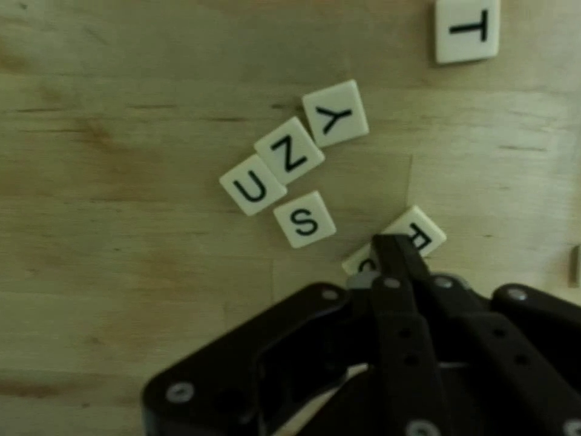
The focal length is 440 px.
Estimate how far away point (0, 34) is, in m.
0.149
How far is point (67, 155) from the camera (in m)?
0.167
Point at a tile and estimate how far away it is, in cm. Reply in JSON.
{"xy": [333, 108], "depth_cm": 14.9}
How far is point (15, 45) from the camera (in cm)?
15.0
